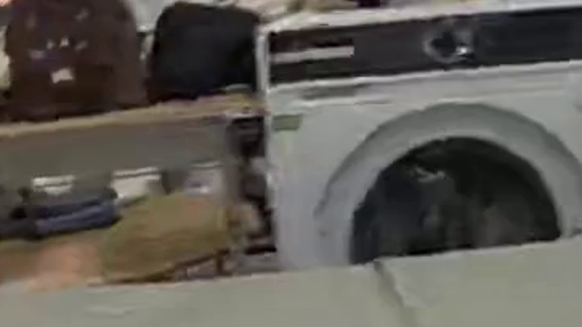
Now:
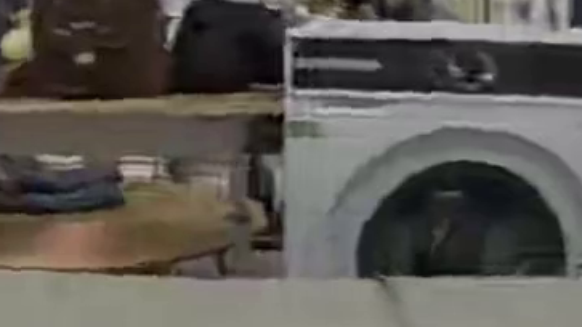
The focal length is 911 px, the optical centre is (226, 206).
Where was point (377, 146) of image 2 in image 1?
[359, 133]
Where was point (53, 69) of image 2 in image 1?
[33, 92]
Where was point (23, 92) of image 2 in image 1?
[5, 117]
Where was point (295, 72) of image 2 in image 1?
[271, 68]
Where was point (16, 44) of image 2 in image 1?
out of view
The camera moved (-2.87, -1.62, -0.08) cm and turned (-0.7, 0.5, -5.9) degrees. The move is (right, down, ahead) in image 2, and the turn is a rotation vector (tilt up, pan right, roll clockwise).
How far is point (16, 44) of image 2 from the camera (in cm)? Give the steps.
Same point in image 1: out of view, so can't triangulate
Depth ~ 152.2 cm
